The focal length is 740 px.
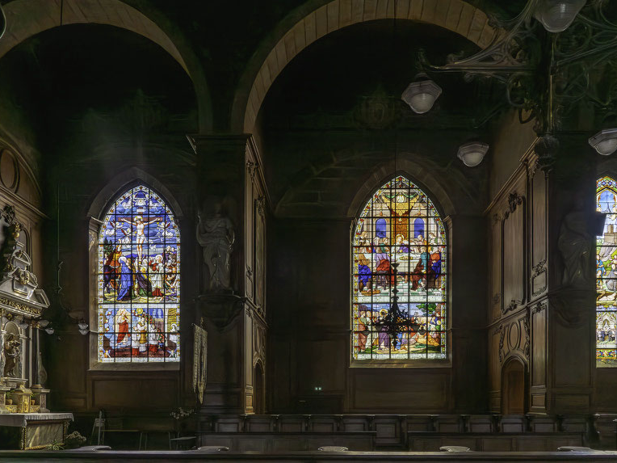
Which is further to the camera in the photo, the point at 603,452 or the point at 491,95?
the point at 491,95

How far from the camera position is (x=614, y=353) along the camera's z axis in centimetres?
1564

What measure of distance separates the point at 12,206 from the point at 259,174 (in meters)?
4.92

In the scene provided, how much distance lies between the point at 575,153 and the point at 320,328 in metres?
7.64

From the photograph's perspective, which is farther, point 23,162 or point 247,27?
point 23,162

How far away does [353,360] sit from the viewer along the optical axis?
17.3 m

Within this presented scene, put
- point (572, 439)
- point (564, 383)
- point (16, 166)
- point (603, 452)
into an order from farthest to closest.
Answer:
point (16, 166)
point (564, 383)
point (572, 439)
point (603, 452)

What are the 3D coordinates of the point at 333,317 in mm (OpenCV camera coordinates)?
(590, 1984, 17166)

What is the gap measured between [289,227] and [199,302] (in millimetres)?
6292

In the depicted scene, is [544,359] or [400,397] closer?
[544,359]

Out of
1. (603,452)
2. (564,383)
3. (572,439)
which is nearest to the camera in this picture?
(603,452)

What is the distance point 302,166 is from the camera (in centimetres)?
1764

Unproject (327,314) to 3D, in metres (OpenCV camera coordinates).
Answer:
(0.44, 1.93, 17.18)

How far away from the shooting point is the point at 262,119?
1665 centimetres

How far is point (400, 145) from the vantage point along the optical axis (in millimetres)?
17680

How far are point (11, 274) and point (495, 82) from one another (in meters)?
10.4

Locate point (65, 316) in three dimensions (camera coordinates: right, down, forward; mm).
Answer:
(-4795, 1670, 14647)

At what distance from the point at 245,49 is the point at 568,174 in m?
5.39

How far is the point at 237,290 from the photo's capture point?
11.4 m

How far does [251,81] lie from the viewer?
37.9ft

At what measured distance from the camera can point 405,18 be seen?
12.2 meters

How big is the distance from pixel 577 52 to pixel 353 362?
11.9 metres

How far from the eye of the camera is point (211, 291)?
1126 cm
